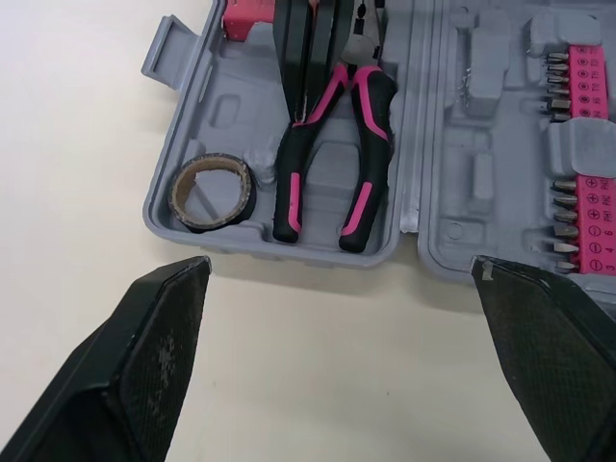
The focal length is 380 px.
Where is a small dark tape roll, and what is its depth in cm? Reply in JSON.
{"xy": [208, 163], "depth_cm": 19.3}
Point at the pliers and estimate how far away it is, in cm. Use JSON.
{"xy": [372, 87], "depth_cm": 18.9}
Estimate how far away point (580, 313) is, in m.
0.065
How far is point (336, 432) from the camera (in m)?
0.157
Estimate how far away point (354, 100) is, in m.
0.194
